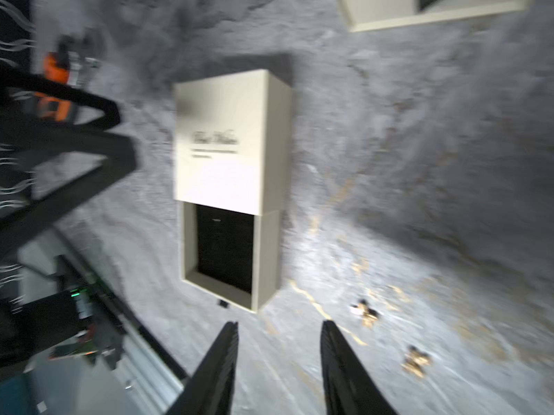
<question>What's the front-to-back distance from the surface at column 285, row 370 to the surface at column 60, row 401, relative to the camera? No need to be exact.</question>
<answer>291 mm.</answer>
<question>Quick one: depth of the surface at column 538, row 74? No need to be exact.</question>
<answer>100 mm.</answer>
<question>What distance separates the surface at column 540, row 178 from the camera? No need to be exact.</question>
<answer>104 mm.</answer>
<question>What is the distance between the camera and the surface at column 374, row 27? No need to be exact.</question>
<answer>129 mm.</answer>
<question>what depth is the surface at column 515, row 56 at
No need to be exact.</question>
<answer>103 mm.</answer>
